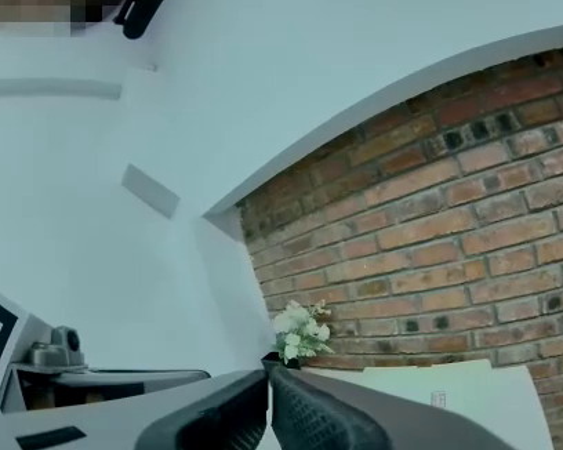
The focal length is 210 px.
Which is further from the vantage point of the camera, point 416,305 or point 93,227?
point 93,227

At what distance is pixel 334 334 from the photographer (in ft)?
1.998

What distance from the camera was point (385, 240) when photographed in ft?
1.720

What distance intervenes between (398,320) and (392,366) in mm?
152

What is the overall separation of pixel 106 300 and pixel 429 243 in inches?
37.10

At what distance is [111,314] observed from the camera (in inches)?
19.68

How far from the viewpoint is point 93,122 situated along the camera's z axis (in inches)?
27.32

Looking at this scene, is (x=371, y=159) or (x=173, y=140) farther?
(x=173, y=140)

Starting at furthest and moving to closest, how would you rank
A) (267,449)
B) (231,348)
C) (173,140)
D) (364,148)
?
(173,140)
(231,348)
(364,148)
(267,449)

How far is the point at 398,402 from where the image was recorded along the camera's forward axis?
2.12 inches

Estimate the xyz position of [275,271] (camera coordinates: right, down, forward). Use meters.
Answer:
(-0.022, 0.170, 0.755)

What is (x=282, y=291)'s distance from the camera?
2.418 ft

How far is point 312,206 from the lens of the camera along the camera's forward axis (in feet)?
2.150

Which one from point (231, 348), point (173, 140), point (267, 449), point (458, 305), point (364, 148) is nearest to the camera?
point (267, 449)

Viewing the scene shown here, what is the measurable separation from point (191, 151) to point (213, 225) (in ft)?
0.973

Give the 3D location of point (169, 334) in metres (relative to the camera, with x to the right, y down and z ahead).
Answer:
(-0.388, 0.367, 0.592)

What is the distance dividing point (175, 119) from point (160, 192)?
322 mm

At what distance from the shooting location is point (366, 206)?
0.554 meters

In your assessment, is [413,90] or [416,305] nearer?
[413,90]

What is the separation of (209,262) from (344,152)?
1.863 ft

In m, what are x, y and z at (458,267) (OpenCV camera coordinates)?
(0.424, 0.083, 0.411)

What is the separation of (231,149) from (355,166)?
1.196ft

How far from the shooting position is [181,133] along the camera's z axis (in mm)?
763
